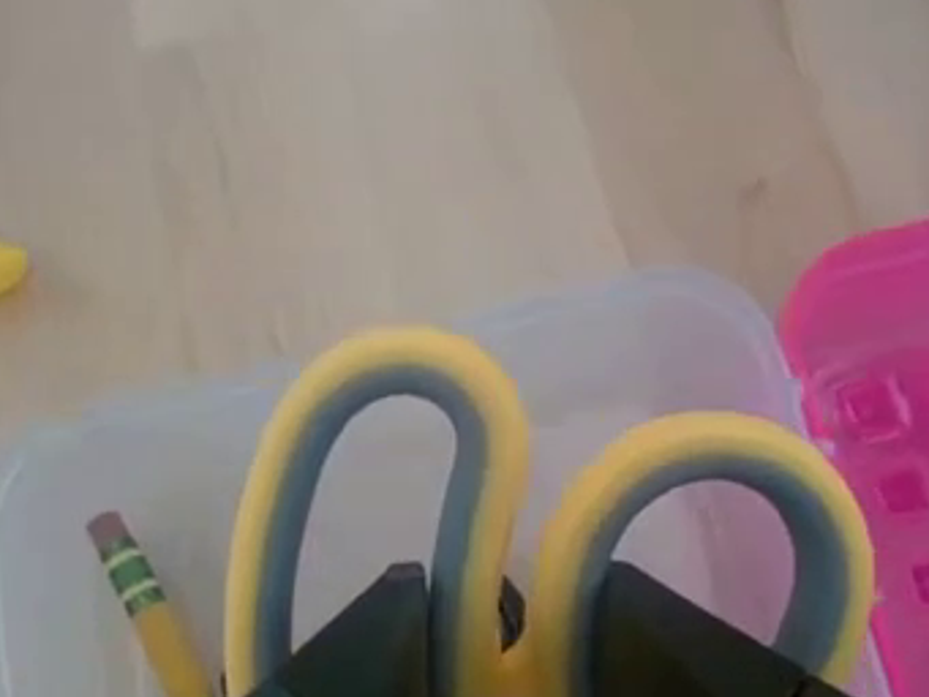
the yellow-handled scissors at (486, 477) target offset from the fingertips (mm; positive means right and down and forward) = [-4, -19, 2]
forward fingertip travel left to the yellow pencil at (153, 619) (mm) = 46
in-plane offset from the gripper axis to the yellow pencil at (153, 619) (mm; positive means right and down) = [-61, 26]
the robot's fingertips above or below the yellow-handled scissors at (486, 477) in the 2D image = below
